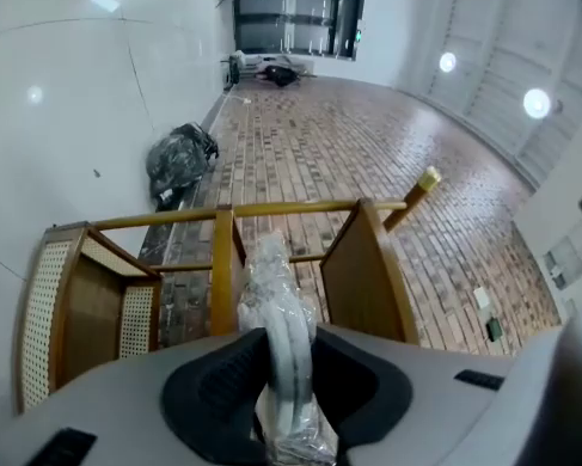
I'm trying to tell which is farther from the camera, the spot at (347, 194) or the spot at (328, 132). The spot at (328, 132)
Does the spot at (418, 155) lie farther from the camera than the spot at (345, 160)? Yes
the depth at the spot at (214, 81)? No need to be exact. 169 centimeters
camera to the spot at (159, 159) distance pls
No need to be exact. 59 centimeters
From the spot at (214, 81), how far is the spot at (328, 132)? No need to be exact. 161 centimeters
